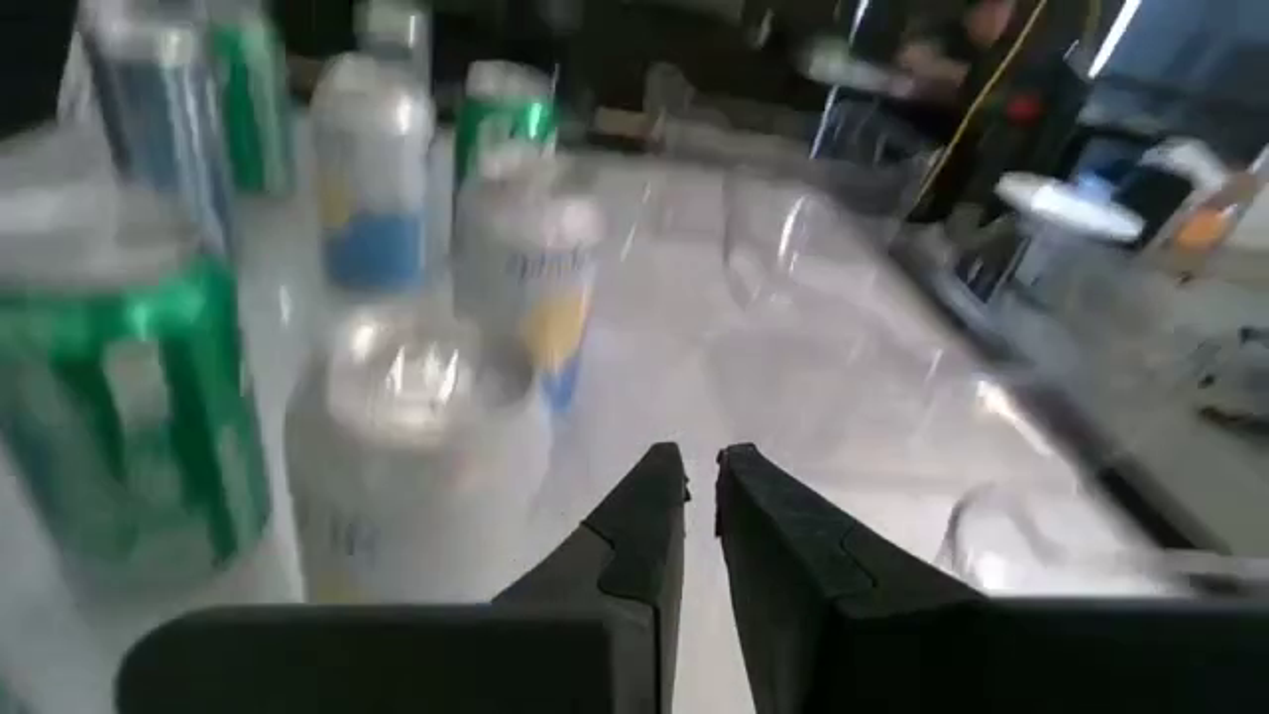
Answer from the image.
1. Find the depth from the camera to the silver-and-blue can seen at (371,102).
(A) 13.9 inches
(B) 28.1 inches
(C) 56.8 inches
A
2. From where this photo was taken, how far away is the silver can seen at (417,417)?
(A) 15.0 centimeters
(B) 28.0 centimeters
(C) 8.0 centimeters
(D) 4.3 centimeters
A
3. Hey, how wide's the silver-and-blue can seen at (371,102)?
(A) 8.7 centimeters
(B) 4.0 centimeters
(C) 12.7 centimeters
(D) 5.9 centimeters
D
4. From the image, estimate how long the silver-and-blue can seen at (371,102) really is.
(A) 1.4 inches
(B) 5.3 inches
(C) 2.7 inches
B
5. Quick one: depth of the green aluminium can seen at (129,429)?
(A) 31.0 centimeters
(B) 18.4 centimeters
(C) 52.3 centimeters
B
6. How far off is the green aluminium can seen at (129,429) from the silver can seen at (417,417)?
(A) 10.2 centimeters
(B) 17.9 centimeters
A
